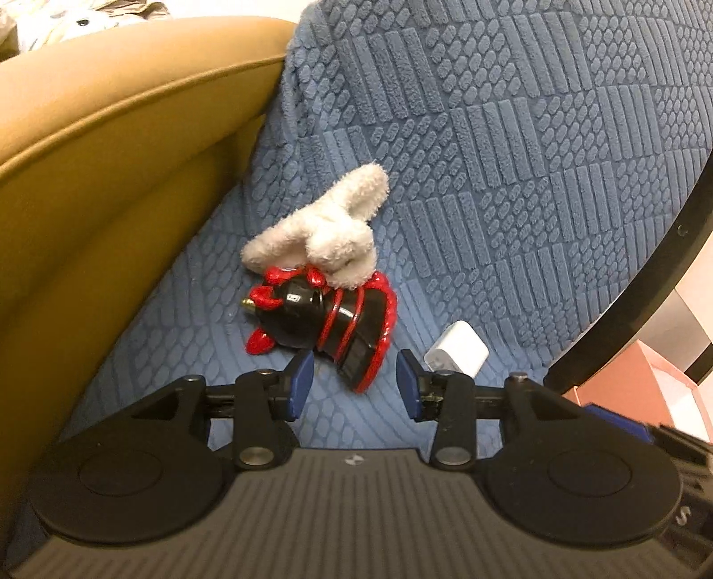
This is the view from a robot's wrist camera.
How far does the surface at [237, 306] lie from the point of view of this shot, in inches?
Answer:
8.8 inches
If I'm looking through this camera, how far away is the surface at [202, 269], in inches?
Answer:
8.2 inches
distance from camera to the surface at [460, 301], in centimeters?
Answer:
28.2 centimeters
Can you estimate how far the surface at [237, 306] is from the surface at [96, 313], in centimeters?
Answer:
10.5 centimeters
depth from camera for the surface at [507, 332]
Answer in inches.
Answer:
11.6 inches
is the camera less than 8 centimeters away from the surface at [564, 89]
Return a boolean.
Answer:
false
